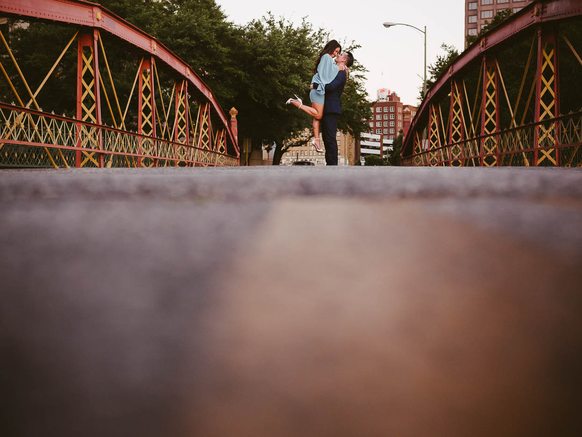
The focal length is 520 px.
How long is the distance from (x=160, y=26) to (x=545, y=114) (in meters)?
19.8

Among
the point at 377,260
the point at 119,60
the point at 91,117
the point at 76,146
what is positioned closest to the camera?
the point at 377,260

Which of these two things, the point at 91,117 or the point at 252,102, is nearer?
the point at 91,117

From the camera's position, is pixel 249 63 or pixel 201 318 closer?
pixel 201 318

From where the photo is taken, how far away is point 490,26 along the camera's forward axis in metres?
28.3

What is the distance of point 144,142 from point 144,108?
15.7 m

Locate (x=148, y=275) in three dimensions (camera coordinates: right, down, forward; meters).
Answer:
(-0.27, 0.11, 1.00)

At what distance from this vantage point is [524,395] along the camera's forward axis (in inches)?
37.7

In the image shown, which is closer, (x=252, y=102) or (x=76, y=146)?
(x=76, y=146)

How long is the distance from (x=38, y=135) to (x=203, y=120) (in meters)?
11.3

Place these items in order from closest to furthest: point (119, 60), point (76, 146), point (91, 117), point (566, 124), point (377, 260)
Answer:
point (377, 260) < point (76, 146) < point (91, 117) < point (566, 124) < point (119, 60)

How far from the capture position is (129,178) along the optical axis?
1.01m

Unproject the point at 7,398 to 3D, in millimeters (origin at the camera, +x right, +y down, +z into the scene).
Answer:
(-553, 351, 1029)

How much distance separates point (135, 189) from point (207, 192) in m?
0.14

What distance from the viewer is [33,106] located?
25.9m

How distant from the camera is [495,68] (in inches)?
410

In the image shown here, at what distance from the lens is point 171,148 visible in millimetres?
13754

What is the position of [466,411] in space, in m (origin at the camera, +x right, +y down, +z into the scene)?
(0.33, 0.36, 0.97)

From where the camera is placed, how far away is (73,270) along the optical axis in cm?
101

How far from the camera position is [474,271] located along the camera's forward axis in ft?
3.14

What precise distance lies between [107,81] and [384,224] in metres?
24.6

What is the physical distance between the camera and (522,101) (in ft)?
72.2

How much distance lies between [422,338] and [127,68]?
25684 millimetres
